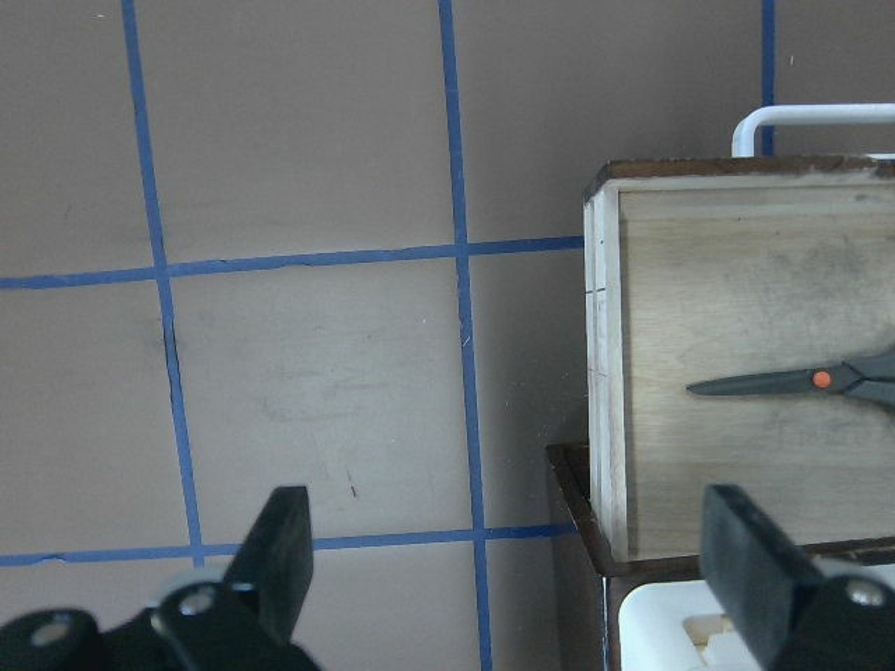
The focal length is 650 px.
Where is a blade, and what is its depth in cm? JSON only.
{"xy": [793, 380], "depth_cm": 40.0}
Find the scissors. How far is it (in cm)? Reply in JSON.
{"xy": [864, 378], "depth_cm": 39.7}
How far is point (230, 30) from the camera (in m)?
0.49
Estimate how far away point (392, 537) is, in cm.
54.9
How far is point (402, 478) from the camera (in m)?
0.54
